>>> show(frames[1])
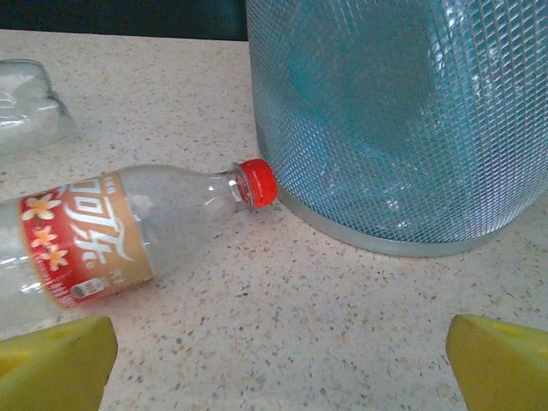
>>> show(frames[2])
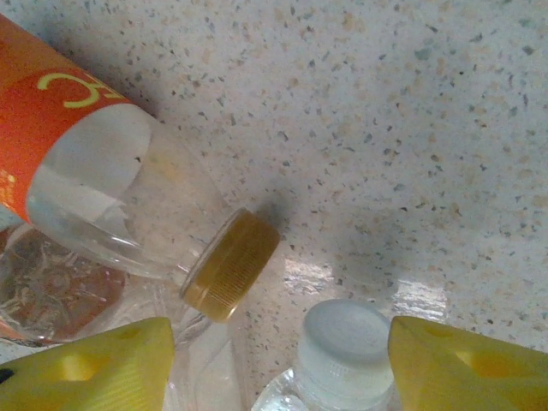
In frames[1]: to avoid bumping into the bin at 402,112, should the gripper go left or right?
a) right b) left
b) left

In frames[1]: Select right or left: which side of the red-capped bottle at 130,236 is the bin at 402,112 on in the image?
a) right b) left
a) right

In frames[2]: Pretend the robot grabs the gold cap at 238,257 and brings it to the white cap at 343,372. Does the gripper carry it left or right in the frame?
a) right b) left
a) right

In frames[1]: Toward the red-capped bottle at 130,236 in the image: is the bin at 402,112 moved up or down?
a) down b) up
a) down

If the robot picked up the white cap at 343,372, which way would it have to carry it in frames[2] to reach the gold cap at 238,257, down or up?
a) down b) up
b) up

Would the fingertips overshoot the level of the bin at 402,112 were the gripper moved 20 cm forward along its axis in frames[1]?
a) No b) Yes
b) Yes

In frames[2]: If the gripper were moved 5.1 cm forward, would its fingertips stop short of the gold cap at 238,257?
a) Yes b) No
b) No

